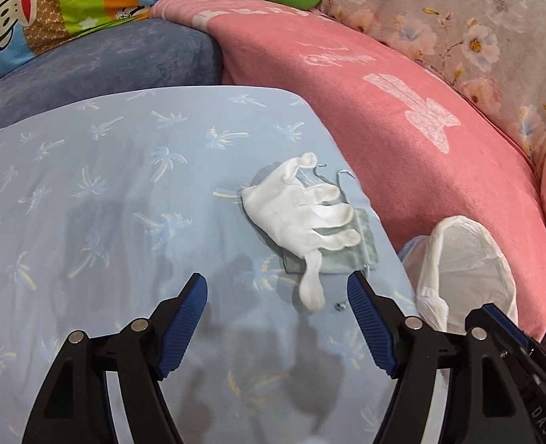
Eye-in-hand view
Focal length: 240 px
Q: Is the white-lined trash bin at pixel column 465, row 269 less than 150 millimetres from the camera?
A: No
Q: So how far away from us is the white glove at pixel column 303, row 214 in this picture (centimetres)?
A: ~21.6 centimetres
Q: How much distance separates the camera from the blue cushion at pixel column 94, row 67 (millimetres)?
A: ~343 millimetres
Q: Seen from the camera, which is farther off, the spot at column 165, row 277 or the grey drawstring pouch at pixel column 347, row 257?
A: The grey drawstring pouch at pixel column 347, row 257
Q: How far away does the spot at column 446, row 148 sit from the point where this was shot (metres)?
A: ~0.335 metres
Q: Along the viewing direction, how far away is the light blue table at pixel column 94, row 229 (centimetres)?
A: ~18.1 centimetres
